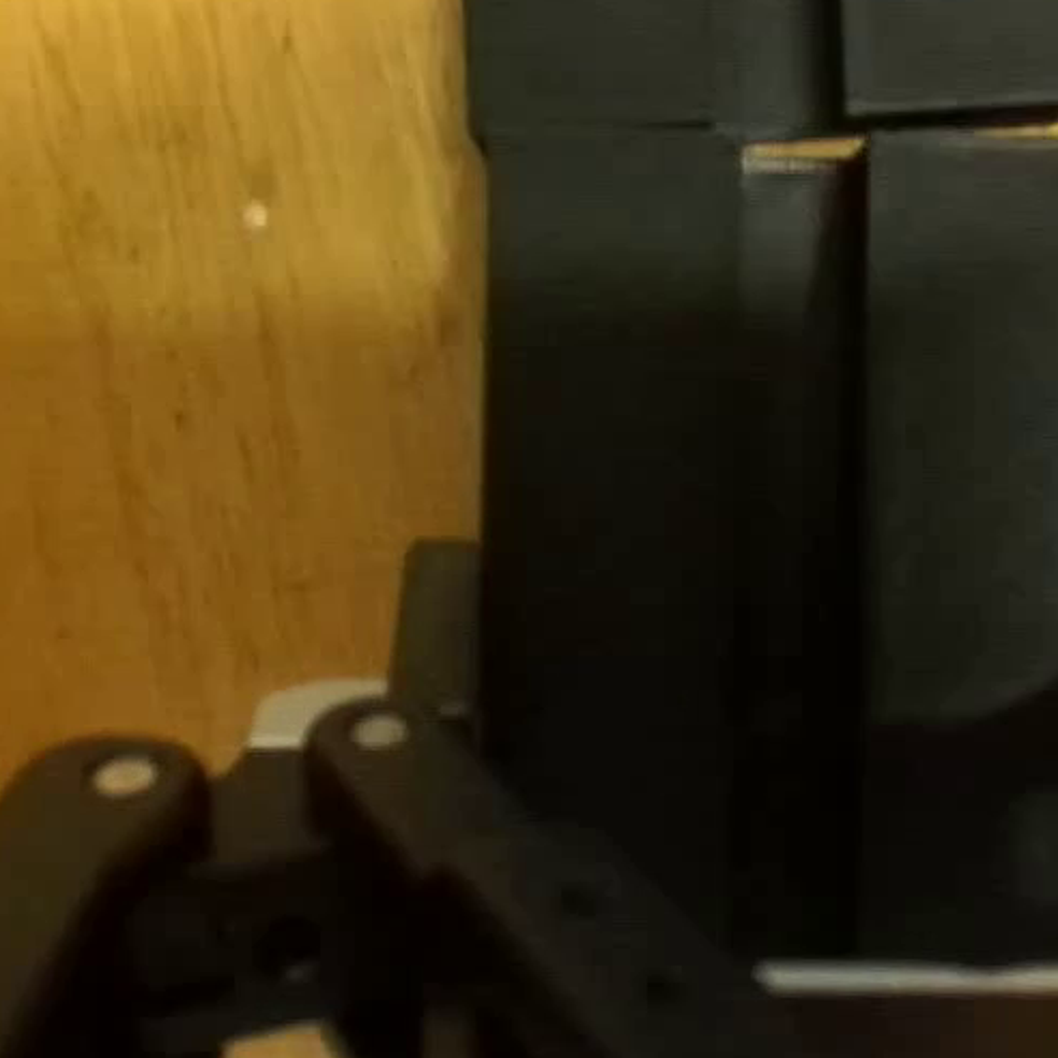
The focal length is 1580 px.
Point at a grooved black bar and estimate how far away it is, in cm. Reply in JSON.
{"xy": [611, 325], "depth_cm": 13.9}
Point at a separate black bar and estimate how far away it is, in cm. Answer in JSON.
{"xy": [994, 211], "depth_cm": 13.9}
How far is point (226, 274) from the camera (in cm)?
17.7
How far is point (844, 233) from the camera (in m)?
0.144
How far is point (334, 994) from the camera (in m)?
0.118
